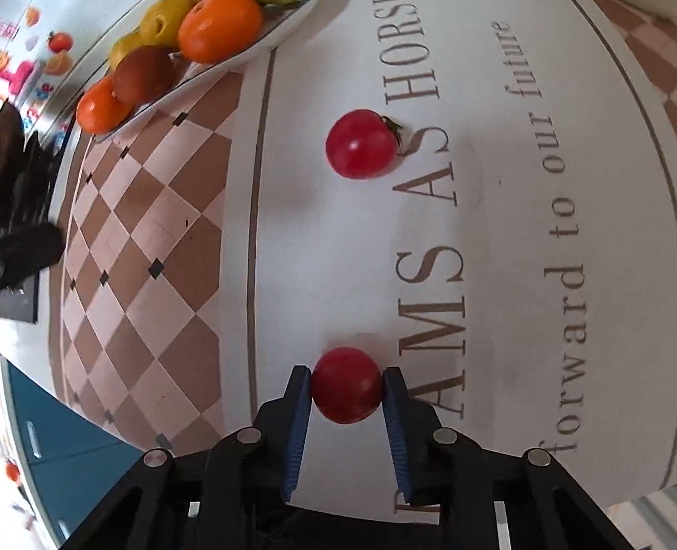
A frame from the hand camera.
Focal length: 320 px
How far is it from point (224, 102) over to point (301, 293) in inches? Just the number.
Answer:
5.9
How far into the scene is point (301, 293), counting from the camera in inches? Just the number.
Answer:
5.8
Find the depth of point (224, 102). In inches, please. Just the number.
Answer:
7.4
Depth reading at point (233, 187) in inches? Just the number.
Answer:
6.8
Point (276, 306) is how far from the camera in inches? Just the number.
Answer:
6.0
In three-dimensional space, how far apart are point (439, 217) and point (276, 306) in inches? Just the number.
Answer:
3.4
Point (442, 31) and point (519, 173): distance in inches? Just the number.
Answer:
4.1
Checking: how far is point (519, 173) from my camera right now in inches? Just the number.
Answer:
4.7
